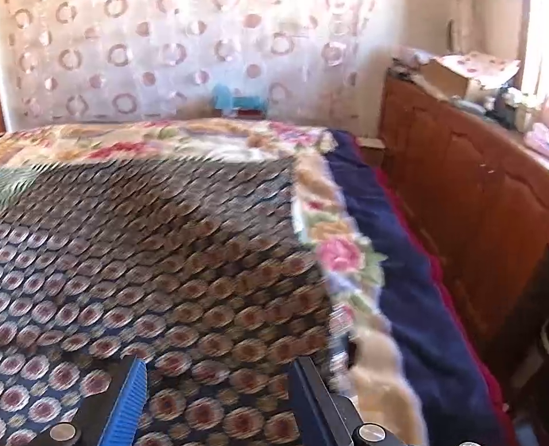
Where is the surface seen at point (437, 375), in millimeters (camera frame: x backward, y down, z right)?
(-523, 244, 289)

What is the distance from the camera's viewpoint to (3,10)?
4.682 ft

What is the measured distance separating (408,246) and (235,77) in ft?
4.884

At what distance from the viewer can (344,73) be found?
191.9 centimetres

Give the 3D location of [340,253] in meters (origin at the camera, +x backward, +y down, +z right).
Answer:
(-0.759, 0.063, 0.143)

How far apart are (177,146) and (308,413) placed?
1.174 meters

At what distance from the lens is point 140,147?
1145 mm

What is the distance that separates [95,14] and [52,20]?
0.277 m

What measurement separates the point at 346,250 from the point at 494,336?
0.781 m

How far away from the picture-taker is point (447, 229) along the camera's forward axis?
1.412m

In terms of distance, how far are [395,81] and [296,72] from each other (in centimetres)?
56.2

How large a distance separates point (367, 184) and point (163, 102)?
1386mm

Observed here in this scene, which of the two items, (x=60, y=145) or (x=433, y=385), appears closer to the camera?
(x=433, y=385)

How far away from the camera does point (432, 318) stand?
637 mm

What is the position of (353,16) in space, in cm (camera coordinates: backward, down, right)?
(-174.4, -117.0, 48.4)

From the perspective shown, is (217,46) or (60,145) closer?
(60,145)

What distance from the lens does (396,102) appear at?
1.857 metres

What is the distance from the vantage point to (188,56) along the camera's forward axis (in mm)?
1812

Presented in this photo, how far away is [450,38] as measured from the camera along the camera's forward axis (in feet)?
5.668

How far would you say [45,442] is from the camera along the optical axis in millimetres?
55

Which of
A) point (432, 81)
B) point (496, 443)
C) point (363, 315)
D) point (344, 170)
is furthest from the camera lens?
point (432, 81)

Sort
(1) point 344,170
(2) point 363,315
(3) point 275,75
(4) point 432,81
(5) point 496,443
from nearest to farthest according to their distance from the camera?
(5) point 496,443 → (2) point 363,315 → (1) point 344,170 → (4) point 432,81 → (3) point 275,75

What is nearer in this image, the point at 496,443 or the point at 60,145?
the point at 496,443
